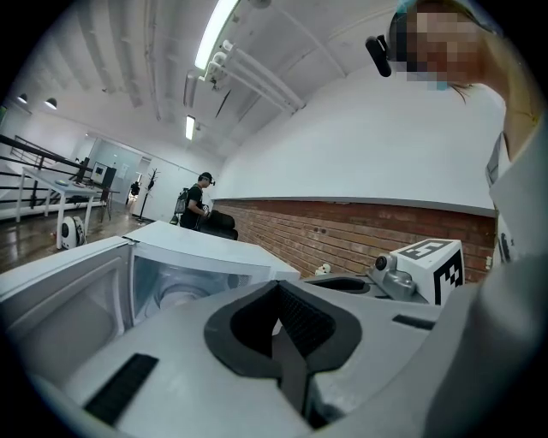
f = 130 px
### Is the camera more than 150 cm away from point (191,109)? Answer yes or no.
yes

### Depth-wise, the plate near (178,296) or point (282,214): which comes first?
plate near (178,296)

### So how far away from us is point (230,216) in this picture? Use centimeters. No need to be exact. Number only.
161

